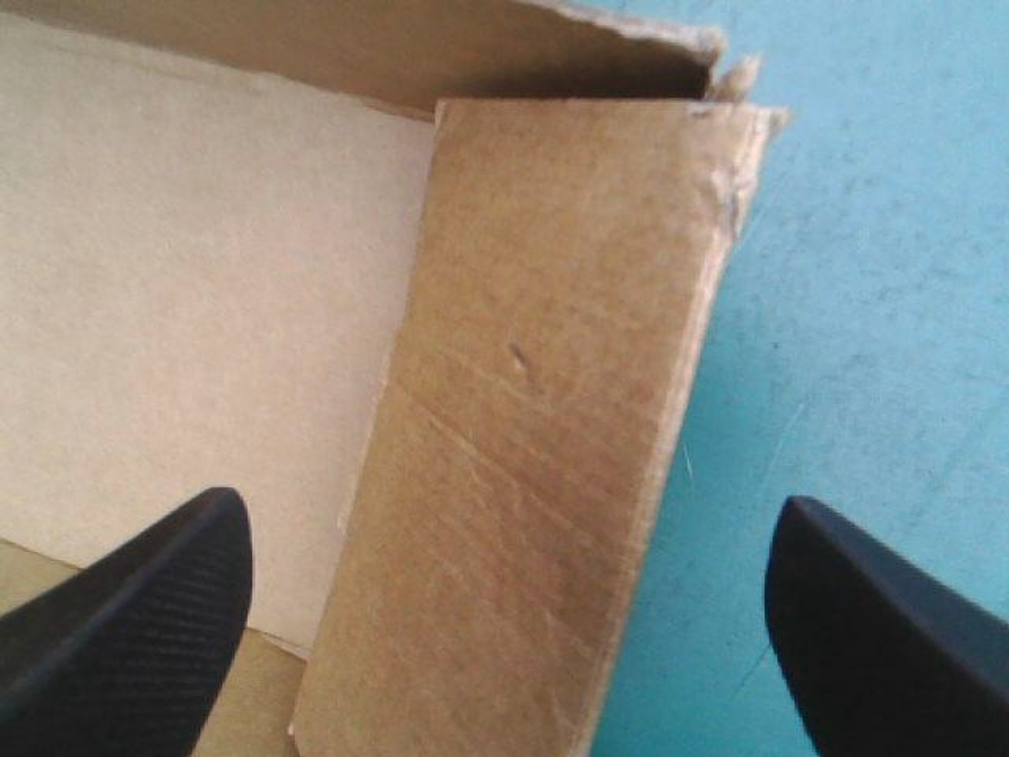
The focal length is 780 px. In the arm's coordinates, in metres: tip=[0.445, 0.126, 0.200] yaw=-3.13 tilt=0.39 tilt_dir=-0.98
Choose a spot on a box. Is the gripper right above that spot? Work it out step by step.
Box: pixel (232, 172)
Spot straight below the gripper: (588, 435)
Gap right in the image ≈ -0.115 m
Gap up in the image ≈ 0.079 m
Image right, in the arm's axes = (cos(yaw), sin(yaw)) = (cos(-3.13), sin(-3.13)) = (-1.000, -0.012)
Image up, in the arm's axes = (-sin(yaw), cos(yaw)) = (0.012, -1.000)
Move = gap right × image right + gap up × image up = -0.115 × (-1.000, -0.012) + 0.079 × (0.012, -1.000) = (0.116, -0.078) m
New position = tip + move = (0.445, 0.126) + (0.116, -0.078) = (0.561, 0.048) m
Length of the move = √(0.116² + (-0.078)²) = 0.140 m
Lined up (within 0.02 m)? 0.140 ≥ 0.02, so no
